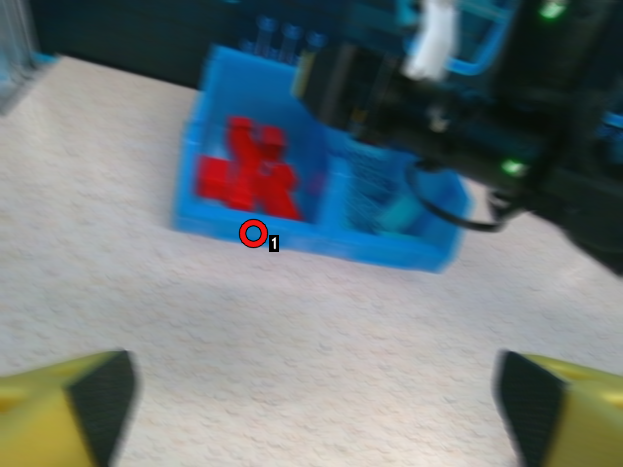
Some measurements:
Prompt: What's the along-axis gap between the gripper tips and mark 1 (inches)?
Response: 11.0

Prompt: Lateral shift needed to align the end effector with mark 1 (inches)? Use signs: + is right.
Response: -2.6

